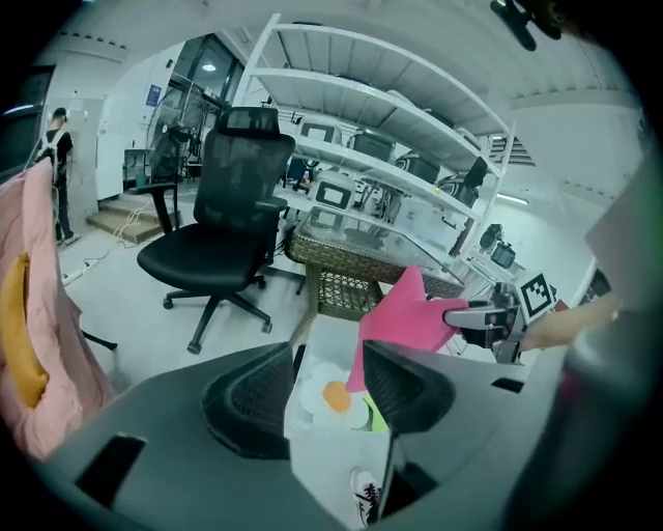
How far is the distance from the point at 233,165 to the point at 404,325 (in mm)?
1007

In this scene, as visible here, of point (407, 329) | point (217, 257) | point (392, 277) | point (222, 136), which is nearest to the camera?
point (407, 329)

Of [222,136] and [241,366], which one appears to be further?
[222,136]

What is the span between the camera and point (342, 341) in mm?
661

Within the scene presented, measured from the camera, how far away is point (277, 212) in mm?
451

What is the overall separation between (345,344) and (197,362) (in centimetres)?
71.2

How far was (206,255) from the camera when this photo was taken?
521mm

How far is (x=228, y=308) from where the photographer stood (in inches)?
33.98

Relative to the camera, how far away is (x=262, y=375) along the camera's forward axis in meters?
0.063

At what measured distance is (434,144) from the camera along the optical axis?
948 mm

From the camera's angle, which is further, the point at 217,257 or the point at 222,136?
the point at 222,136

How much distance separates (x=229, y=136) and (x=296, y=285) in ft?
3.647

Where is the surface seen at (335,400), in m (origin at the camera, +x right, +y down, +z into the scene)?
(0.040, 0.593, 0.570)

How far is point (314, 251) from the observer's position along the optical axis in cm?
39.4

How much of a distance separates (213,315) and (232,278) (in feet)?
1.742

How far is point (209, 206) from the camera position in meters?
0.716

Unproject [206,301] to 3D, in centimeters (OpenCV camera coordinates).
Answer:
(-75.9, 21.4, 84.0)

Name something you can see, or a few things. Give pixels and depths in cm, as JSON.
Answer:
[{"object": "white flower pillow", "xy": [333, 394], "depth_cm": 58.8}]
